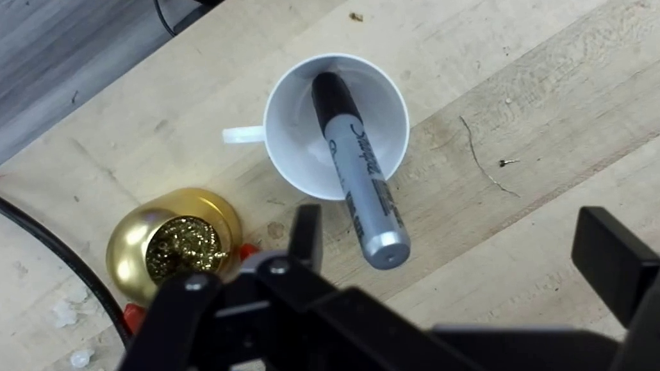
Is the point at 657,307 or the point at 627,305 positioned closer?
the point at 657,307

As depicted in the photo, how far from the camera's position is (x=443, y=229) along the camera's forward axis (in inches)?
12.58

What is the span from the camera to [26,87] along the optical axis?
1305mm

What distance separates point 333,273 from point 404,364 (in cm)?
25.9

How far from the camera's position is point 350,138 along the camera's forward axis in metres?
0.23

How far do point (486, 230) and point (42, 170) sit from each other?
1.018 feet

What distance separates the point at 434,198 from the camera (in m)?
0.32

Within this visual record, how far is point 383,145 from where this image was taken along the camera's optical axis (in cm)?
25.5

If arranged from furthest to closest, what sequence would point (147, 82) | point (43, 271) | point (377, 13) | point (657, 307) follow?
point (43, 271), point (147, 82), point (377, 13), point (657, 307)

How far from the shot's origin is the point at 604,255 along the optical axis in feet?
0.45

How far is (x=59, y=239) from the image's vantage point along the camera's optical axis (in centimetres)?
35.1

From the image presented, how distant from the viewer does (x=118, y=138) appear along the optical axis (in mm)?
332

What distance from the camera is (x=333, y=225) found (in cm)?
32.7

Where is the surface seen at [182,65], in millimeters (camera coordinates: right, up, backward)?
(-97, 80, -318)

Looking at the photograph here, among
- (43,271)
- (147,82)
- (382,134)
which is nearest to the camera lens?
(382,134)

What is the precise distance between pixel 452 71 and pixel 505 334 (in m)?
0.23

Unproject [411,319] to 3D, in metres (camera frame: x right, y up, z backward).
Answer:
(0.059, -0.096, -0.335)

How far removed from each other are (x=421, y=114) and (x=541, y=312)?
163 mm

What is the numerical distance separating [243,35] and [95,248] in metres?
0.18

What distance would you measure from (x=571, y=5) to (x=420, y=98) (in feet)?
0.36

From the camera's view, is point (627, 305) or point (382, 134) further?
point (382, 134)

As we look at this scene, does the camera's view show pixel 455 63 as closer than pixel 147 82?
Yes

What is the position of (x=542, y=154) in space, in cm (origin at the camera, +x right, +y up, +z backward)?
(14.1, 2.1, -30.3)
